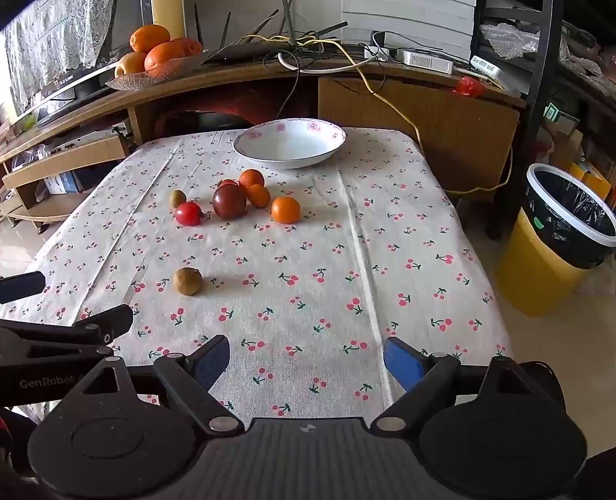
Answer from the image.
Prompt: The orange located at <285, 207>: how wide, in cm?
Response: About 3.1 cm

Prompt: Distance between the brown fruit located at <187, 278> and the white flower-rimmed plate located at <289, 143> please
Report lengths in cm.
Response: About 30.9 cm

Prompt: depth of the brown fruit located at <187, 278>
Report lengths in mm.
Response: About 231 mm

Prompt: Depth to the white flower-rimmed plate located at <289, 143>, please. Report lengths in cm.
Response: About 43.8 cm

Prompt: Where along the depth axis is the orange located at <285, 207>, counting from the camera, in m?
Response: About 0.293 m

